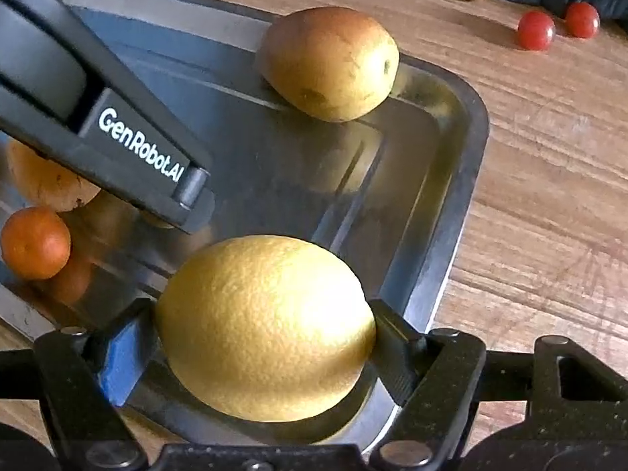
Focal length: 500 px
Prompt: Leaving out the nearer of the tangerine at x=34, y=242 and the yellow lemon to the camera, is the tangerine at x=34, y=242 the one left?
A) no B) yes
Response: B

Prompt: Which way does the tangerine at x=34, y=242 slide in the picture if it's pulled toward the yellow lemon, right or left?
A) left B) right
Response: B

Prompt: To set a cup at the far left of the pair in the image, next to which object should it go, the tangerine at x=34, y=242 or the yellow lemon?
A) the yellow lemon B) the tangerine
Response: B

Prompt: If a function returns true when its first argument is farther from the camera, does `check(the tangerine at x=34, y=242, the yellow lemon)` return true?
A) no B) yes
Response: B

